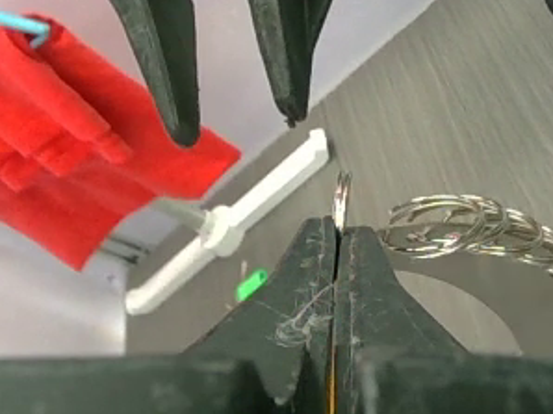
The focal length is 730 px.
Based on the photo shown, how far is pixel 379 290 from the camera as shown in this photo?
10.6 cm

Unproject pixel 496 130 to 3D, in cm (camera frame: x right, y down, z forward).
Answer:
(19.6, -6.8, 63.1)

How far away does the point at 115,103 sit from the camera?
640 millimetres

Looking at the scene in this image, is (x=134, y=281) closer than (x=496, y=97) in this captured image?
No

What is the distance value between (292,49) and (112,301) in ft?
2.923

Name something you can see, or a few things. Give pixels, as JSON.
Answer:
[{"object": "rings", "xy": [509, 245]}]

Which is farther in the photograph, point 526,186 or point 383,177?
point 383,177

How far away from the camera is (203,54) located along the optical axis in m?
0.858

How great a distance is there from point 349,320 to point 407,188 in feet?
2.004

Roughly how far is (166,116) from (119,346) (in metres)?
0.833

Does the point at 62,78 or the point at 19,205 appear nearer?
the point at 62,78

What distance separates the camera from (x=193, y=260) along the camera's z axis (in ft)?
2.984

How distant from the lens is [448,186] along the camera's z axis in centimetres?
65.4

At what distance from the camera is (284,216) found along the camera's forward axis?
0.826 m

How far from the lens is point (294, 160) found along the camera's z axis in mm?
824

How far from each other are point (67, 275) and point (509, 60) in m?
0.661

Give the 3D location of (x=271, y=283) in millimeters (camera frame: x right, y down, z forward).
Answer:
(-1, 11, 110)

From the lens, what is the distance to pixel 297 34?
0.694 ft
